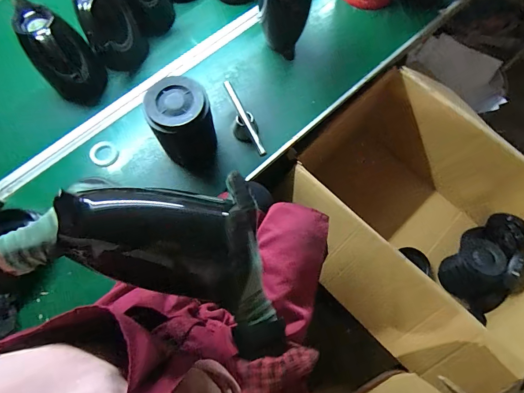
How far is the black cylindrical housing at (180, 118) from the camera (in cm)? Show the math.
Endpoints: (166, 77), (198, 172)
True size ~ 21.3 cm
Size in pixels = sqrt((198 - 166)**2 + (172 - 77)**2) = 100 px
Focal length ~ 330 px
Depth = focal length * true size / size in pixels = 330 * 21.3 / 100 = 70.3 cm
